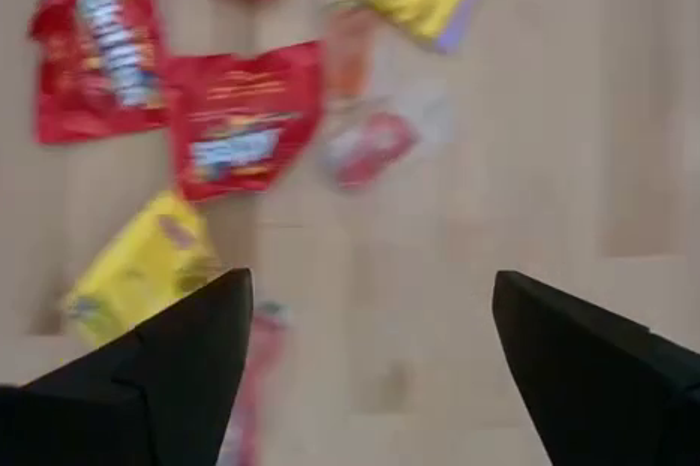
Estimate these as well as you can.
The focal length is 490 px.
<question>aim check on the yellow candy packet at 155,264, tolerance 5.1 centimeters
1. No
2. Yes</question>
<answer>1</answer>
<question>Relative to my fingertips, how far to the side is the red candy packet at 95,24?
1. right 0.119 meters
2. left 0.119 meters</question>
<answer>2</answer>
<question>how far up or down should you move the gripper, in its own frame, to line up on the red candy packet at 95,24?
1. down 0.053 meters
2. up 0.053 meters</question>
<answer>2</answer>
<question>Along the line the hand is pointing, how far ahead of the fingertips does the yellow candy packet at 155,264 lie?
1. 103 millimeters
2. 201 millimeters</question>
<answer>1</answer>
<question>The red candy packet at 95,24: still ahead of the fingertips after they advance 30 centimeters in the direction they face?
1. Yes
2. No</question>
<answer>2</answer>
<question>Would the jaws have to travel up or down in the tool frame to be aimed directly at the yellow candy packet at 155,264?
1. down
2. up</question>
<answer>1</answer>
